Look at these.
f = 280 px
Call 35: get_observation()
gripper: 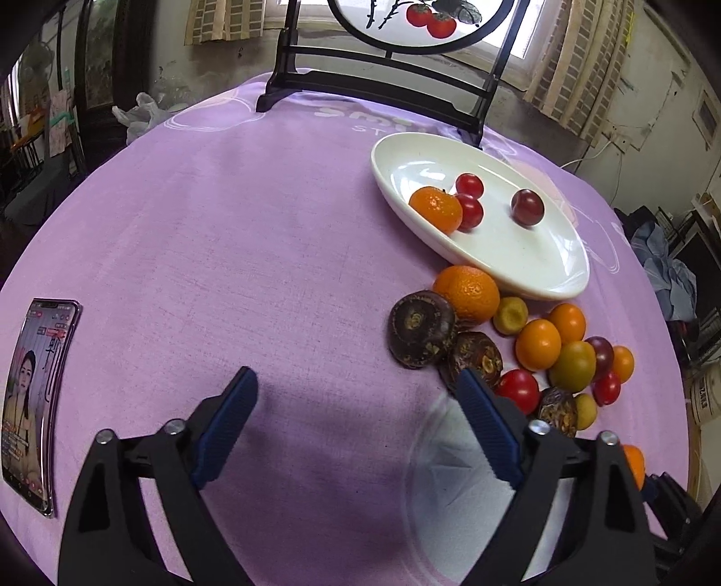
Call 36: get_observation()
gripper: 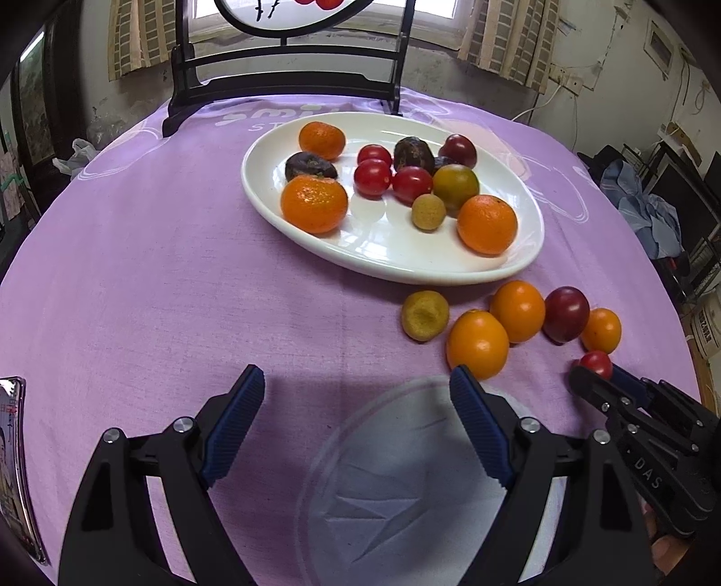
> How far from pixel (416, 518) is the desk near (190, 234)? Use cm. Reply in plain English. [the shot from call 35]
About 23.4 cm apart.
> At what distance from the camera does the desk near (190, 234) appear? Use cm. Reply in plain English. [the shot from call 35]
Close to 17.7 cm.
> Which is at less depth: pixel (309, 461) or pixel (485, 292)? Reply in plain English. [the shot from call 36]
Pixel (309, 461) is in front.
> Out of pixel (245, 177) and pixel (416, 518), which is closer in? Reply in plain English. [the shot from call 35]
Pixel (416, 518) is nearer.
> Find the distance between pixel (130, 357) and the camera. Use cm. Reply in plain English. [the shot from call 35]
12.0 cm.
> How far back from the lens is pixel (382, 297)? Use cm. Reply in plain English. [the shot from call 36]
Pixel (382, 297) sits about 16.5 cm away.
